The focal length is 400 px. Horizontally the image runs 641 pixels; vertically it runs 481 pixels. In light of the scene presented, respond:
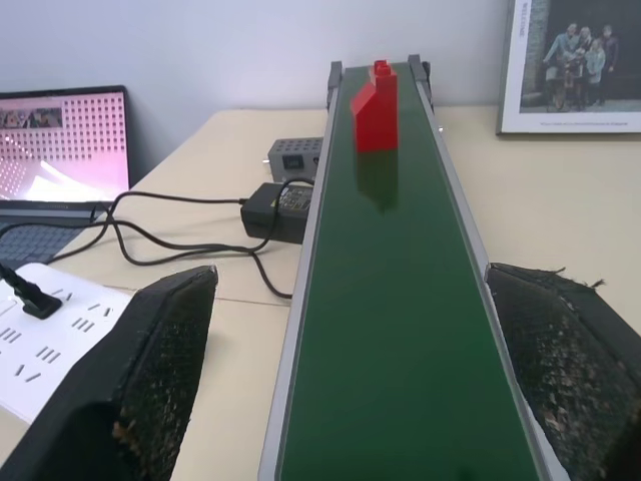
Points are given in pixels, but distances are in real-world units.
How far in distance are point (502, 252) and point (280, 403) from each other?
22.5 cm

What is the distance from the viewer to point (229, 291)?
32.0 cm

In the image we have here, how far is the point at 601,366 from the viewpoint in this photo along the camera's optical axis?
61mm

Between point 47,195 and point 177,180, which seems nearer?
point 177,180

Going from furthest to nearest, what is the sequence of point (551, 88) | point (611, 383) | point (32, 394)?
point (551, 88), point (32, 394), point (611, 383)

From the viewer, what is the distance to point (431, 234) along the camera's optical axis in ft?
0.732

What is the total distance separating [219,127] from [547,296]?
2.014 feet

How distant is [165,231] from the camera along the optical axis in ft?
1.309

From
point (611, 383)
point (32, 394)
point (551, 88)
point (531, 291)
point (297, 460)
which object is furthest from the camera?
point (551, 88)

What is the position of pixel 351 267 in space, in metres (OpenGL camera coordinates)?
(0.017, -0.014, -0.213)

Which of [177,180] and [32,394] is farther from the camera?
[177,180]

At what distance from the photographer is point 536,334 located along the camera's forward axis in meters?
0.078

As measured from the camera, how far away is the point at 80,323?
0.270 m

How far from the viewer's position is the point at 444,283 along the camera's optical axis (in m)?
0.193

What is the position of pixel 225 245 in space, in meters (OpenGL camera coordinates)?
(-0.087, -0.003, -0.368)

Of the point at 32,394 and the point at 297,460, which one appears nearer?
the point at 297,460

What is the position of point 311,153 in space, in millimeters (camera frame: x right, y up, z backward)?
(-9, 95, -427)

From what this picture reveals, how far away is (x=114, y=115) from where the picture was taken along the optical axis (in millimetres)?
691

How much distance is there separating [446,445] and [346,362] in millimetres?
49

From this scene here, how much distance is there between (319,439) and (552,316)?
98 mm

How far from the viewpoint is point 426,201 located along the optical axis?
9.89 inches

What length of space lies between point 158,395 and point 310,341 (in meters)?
0.114

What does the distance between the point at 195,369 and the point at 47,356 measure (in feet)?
0.745
